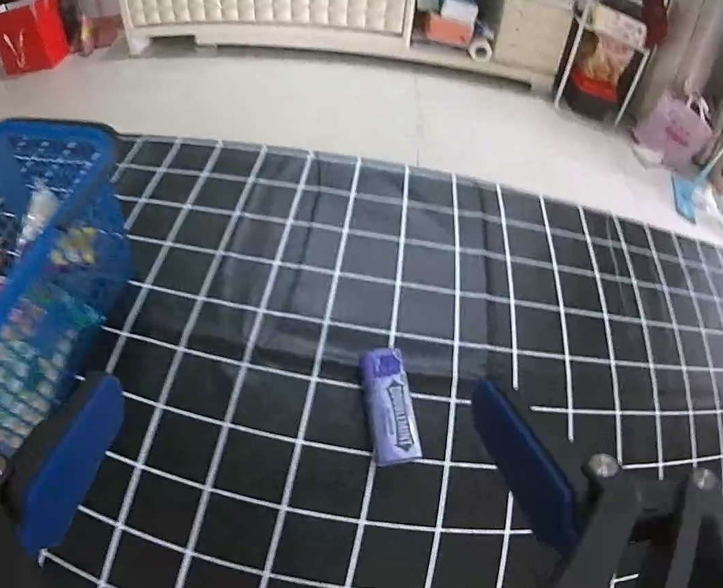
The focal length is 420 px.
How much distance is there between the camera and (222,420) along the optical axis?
0.270 m

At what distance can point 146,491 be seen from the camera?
23.4 centimetres

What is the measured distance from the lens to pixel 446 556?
23.6 centimetres

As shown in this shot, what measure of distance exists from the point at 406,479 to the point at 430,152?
104.8cm

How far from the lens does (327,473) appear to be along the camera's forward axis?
26.1 cm

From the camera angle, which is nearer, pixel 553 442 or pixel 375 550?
pixel 553 442

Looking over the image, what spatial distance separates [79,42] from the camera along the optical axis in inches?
54.59

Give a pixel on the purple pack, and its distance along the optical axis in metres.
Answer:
(390, 405), 0.270 metres

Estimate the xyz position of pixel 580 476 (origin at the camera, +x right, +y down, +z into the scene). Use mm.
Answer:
(46, 38, 72)

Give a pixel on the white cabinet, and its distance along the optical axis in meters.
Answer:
(281,1), 1.217 meters

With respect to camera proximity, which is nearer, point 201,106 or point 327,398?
point 327,398

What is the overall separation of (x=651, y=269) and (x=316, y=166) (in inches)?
15.43

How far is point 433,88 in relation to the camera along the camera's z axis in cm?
135.1

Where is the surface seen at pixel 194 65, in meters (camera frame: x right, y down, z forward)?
(-0.616, -0.869, 1.337)

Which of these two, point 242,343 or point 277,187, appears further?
point 277,187

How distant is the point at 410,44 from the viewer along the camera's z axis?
134.3cm

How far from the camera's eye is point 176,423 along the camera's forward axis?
26.4 centimetres

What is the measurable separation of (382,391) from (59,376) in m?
0.229

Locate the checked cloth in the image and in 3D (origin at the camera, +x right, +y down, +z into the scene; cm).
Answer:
(568, 302), at (19.3, 1.2, 35.6)

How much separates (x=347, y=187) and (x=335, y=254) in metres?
0.084
